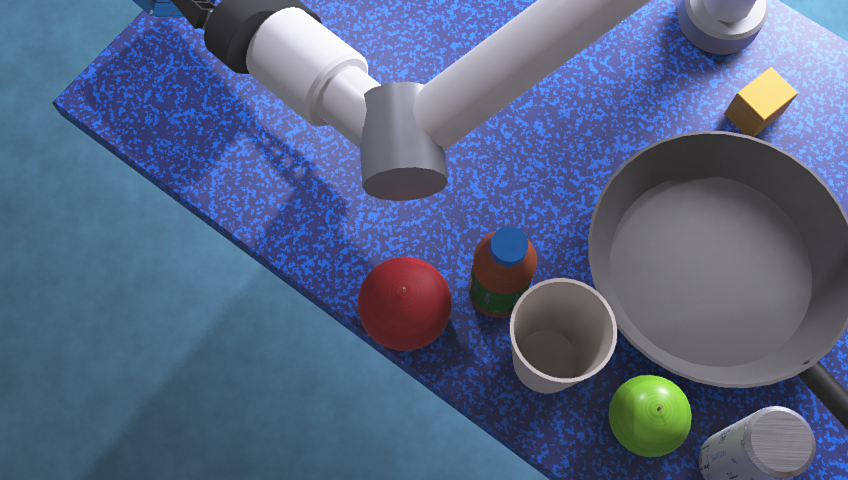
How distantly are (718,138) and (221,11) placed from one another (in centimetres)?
46.3

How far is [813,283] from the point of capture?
90.6cm

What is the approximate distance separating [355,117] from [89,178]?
1026mm

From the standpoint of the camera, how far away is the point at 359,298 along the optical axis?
0.851 m

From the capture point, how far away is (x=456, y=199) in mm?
937

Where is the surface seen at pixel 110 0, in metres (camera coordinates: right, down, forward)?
(-0.552, -0.421, 1.741)

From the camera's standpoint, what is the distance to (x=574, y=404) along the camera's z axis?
0.872m

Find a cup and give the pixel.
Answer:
(561, 334)

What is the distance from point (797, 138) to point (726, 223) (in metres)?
0.120

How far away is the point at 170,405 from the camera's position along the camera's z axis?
1.501 metres

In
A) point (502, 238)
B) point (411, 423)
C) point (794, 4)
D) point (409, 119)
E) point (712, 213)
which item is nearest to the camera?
point (409, 119)

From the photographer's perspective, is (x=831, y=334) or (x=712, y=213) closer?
(x=831, y=334)

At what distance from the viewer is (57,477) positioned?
1.464 metres

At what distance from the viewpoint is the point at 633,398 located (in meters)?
0.817

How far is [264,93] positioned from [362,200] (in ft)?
0.493

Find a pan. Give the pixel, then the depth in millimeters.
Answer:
[725, 262], 914 millimeters

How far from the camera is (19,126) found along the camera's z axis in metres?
1.657

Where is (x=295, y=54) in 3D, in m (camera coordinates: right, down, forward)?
(-0.097, -0.140, 0.746)

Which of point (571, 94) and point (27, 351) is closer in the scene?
point (571, 94)
